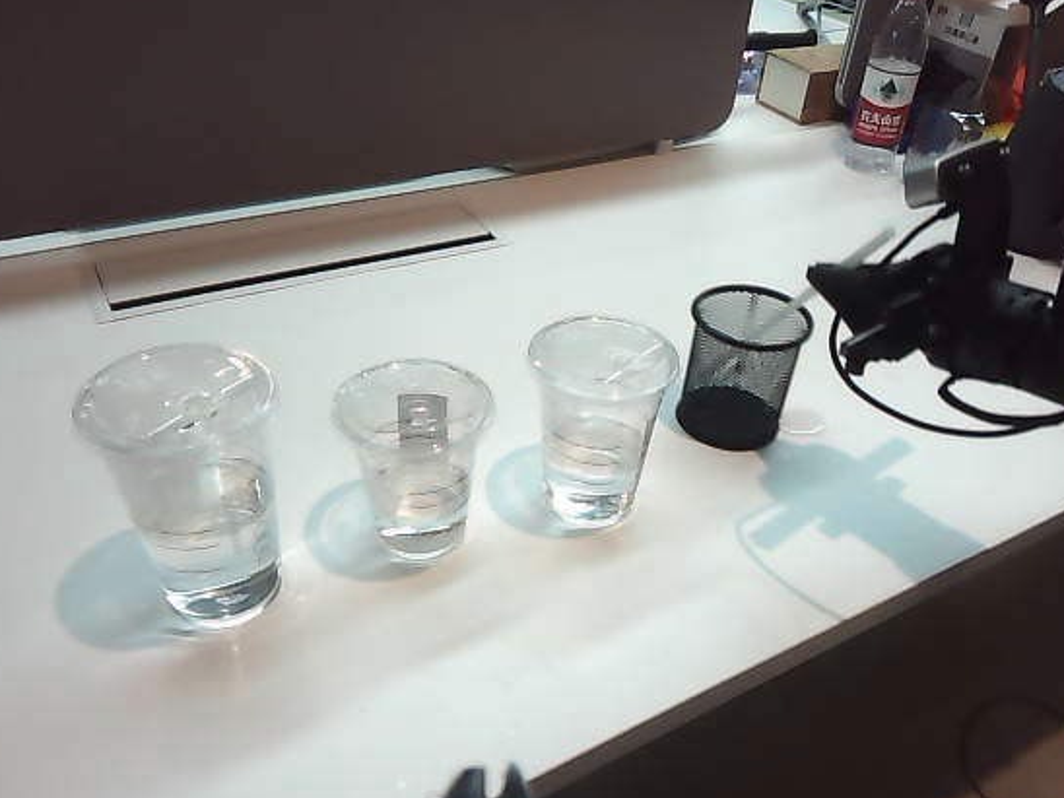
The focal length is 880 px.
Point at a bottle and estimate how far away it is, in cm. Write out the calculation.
Position in the image: (896, 61)
Edge pixels: (865, 68), (918, 83)
Size in pixels = √((918 - 865)² + (83 - 68)²) = 55 px
Real size ≈ 6.6 cm
Depth = focal length × real size / size in pixels = 880 × 6.6 / 55 = 105.6 cm
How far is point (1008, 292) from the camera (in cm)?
50.7
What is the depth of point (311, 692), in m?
0.494
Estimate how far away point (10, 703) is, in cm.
47.4
